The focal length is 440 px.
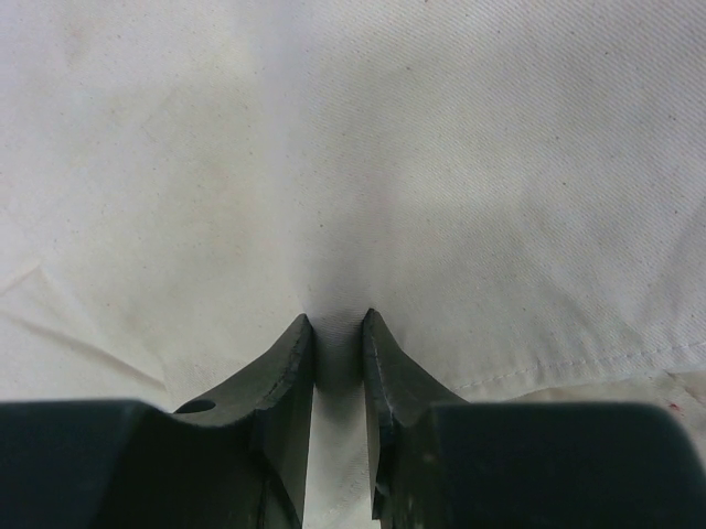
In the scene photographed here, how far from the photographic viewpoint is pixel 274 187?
0.472 ft

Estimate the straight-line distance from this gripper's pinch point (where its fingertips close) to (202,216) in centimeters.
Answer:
6.6

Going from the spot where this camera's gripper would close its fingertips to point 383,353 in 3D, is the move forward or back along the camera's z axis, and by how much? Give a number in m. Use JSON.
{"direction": "back", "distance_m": 0.043}

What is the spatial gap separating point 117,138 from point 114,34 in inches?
1.38

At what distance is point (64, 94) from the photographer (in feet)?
0.523

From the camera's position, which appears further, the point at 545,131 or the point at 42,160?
the point at 42,160

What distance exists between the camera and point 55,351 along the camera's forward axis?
0.206 meters

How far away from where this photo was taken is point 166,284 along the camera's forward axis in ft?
0.579

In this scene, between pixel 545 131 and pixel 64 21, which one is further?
pixel 64 21

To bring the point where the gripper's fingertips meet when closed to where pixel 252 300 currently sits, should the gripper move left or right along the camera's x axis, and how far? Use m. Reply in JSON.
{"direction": "left", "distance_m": 0.034}

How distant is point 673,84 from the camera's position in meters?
0.111

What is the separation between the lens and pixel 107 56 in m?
0.152

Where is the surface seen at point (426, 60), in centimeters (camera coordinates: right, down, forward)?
(2.0, -5.8, 12.1)

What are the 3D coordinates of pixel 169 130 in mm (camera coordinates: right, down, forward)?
(-67, -49, 156)

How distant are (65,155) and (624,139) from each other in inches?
7.60

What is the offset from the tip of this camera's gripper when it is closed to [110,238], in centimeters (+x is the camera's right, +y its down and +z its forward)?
(-9.3, -3.1, 2.6)

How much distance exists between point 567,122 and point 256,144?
0.094m

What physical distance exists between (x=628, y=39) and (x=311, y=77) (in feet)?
0.275

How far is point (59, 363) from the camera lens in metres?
0.208

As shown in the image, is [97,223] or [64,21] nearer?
[64,21]

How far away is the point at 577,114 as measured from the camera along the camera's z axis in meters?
0.118

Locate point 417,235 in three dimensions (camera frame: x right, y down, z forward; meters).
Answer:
(0.019, -0.010, 0.136)

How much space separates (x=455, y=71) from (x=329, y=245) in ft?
0.204

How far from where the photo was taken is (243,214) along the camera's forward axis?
157 mm

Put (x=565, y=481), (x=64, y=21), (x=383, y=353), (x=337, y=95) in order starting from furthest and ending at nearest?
(x=64, y=21), (x=337, y=95), (x=383, y=353), (x=565, y=481)

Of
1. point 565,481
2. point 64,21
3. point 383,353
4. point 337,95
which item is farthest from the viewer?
point 64,21

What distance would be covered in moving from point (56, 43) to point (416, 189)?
13.8 cm
